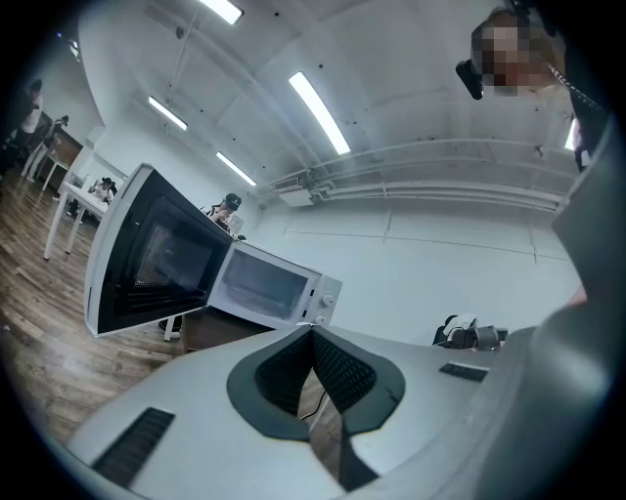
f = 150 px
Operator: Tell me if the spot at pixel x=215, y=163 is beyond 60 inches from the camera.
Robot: yes
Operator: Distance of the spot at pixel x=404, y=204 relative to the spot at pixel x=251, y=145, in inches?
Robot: 146.8
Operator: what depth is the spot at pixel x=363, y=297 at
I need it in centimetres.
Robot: 217.7
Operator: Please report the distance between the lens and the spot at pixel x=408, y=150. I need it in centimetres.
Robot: 202.5
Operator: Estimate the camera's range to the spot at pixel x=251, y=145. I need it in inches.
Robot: 119.3
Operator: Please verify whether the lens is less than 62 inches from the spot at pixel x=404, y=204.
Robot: no
